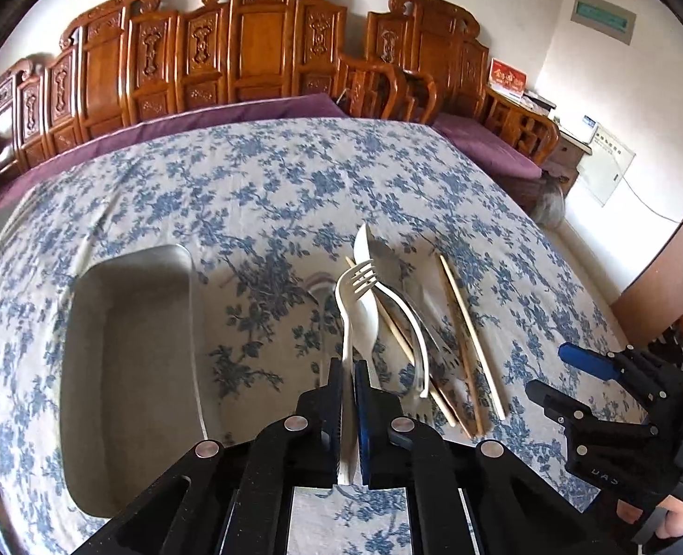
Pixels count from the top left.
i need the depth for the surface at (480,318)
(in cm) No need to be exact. Roughly 27 cm.
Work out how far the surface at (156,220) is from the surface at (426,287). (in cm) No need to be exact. I get 34 cm.
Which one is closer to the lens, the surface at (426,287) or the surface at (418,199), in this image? Closer: the surface at (426,287)
